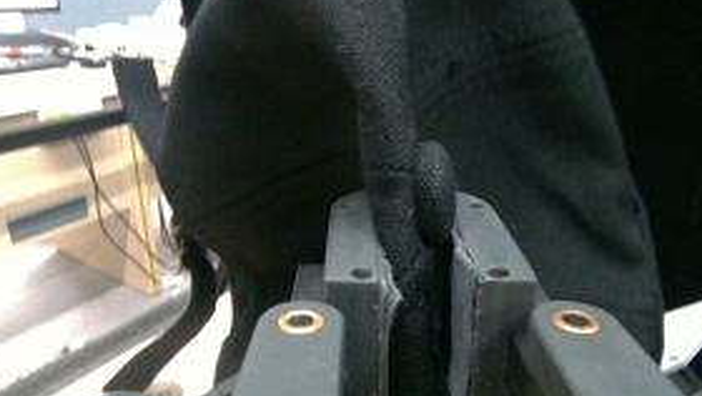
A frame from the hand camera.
(1) How far is it from pixel (61, 159) over to pixel (41, 124) (cm)? No need to be exact.
Solution: 32 centimeters.
(2) Between pixel (21, 176) and pixel (392, 194), what's the distance (cm)? No need to be exact.
Solution: 152 centimeters.
(3) Is the separation between pixel (392, 194) and the camera under 20 centimeters?
Solution: Yes.
(4) What's the depth to pixel (41, 124) (cm)? No need to be exact.
Solution: 114 centimeters.
(5) Which sits closer to the camera, pixel (655, 179) or pixel (43, 211), in this frame?
Solution: Pixel (655, 179).
(6) What's the distance from my viewpoint to pixel (625, 56) (cm)? No need to be exact.
Solution: 106 centimeters.
(7) What depth would a depth sensor at the camera report for pixel (61, 159) (cm)? No need to be exact.
Solution: 144 centimeters.
(8) Compute the depth of pixel (21, 176) in camera coordinates. (Unit: cm) No need to be exact.
Solution: 136 centimeters.
